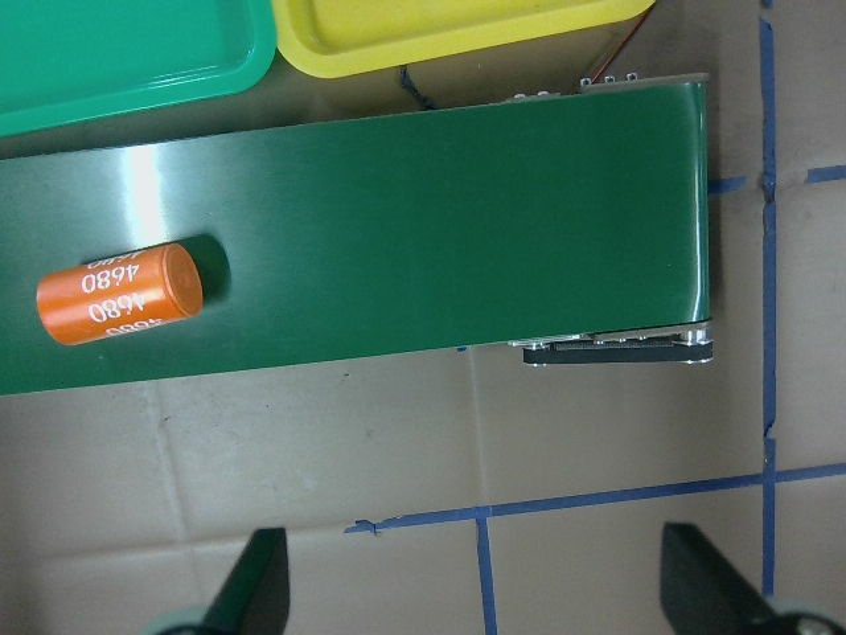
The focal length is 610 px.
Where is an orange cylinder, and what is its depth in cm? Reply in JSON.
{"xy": [142, 290], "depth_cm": 35.5}
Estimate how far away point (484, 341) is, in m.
0.398
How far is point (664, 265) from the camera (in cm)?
39.0
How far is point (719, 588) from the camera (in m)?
0.117
